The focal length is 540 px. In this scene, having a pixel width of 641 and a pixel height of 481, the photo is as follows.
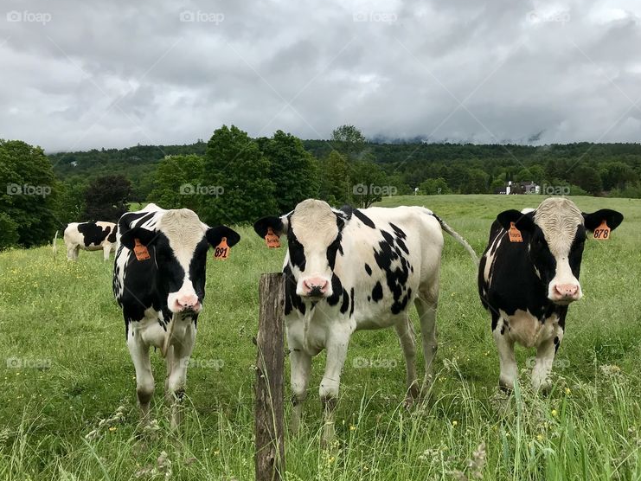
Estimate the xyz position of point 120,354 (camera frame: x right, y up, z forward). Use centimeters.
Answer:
(-297, -170, 824)

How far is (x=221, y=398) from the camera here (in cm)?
669

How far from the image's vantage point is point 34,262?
17.0 m

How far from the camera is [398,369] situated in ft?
25.2

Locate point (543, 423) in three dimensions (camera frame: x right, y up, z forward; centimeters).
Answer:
(131, -108, 307)

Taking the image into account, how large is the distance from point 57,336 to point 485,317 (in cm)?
716

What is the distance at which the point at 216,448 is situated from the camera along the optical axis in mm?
4430

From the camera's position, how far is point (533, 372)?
5.25 metres

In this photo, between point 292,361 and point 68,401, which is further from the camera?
point 68,401

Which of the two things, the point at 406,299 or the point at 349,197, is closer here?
the point at 406,299

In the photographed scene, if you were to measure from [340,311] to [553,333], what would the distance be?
2.21 meters

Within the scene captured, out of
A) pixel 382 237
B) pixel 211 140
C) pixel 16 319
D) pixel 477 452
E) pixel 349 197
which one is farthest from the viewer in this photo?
pixel 349 197

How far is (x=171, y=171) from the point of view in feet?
170

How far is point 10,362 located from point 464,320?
22.8 ft

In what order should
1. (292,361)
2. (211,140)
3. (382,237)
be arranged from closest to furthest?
(292,361) → (382,237) → (211,140)

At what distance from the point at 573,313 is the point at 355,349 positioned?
4020 mm

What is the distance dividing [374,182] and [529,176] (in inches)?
934

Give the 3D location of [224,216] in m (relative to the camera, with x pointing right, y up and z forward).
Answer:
(-7.28, 1.81, 41.66)

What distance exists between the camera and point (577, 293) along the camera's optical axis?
4.54 metres

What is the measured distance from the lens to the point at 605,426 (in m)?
3.43

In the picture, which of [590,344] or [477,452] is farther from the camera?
[590,344]

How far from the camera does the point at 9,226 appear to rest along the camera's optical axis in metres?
41.5

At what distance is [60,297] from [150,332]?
6.57m
